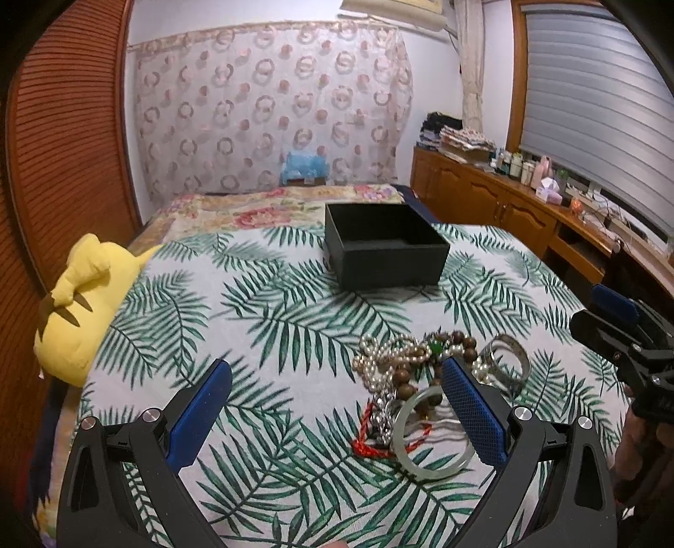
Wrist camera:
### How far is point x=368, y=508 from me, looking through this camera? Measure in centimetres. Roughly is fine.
12 centimetres

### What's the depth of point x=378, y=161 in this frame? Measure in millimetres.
2025 millimetres

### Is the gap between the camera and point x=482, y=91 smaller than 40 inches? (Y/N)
N

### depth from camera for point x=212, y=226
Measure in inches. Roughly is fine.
41 inches

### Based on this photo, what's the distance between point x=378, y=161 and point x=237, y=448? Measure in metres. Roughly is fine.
2.26 metres

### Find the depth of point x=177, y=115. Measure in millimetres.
1397 millimetres

